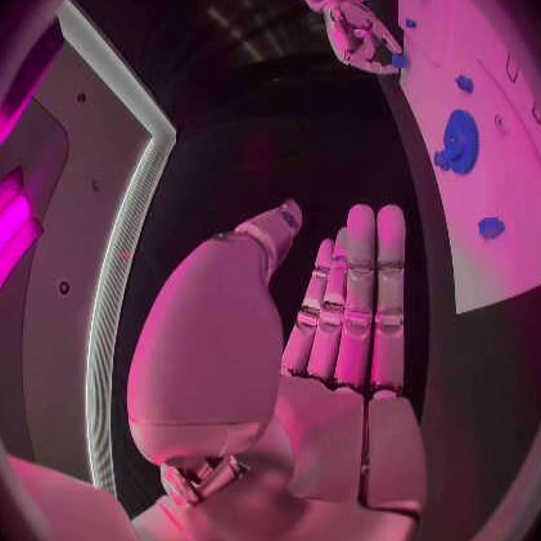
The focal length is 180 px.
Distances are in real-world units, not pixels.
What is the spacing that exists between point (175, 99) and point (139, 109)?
337 mm

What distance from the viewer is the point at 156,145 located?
4.221 ft

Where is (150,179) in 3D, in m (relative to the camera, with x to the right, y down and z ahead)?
(-1.068, -0.658, 1.265)

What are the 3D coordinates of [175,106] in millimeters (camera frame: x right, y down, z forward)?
(-887, -1234, 1210)

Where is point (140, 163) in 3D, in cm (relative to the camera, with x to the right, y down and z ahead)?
(-116.6, -77.3, 120.0)

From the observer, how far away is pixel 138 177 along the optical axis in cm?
118.0

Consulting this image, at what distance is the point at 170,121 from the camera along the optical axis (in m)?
1.32

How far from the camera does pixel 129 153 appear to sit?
3.548 feet

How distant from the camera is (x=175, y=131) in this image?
1416mm

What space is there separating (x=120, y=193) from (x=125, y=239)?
334 mm

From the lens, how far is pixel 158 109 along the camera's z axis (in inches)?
45.84

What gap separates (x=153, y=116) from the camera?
1.16 metres

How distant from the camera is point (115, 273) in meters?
1.02

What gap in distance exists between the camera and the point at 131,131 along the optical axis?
3.425 feet
